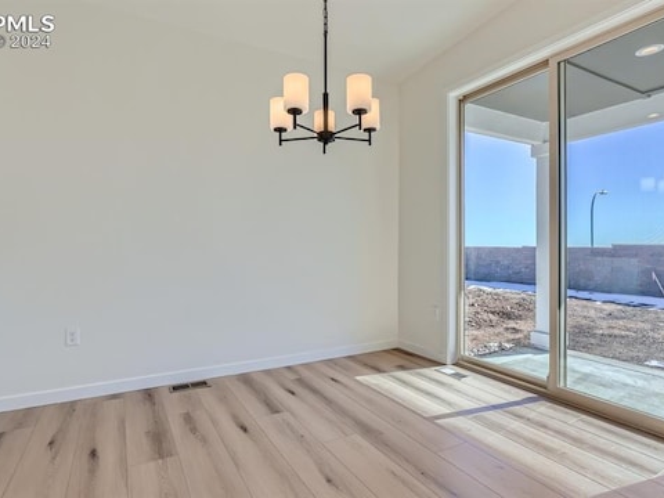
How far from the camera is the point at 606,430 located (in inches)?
87.9

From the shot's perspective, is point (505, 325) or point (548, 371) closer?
point (548, 371)

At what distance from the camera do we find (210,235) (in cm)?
310

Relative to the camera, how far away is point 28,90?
2.52 meters

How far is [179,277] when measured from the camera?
298cm

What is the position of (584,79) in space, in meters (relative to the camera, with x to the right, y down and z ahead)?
(1.71, -1.15, 2.65)

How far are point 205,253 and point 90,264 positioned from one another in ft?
2.62

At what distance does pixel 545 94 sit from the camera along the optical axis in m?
2.88

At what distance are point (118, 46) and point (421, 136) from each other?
8.67 ft

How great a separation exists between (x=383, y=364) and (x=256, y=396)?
1251 mm

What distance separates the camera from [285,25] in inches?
117

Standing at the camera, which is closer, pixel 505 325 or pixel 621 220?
pixel 621 220

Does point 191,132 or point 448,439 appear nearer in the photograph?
point 448,439

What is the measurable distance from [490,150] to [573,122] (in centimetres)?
76

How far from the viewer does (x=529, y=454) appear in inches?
77.7

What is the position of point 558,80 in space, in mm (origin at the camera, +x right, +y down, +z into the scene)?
(1569, -1168, 2704)

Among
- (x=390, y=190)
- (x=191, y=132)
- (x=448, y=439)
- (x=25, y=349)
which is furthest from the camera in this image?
(x=390, y=190)

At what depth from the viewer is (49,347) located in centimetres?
258

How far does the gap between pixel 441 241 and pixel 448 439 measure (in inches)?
71.6

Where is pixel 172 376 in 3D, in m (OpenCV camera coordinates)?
(-1.24, 0.99, 2.95)

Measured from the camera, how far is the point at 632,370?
245 cm

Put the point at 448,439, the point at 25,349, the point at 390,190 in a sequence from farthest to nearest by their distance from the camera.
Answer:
1. the point at 390,190
2. the point at 25,349
3. the point at 448,439

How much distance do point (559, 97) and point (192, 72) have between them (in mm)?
2734
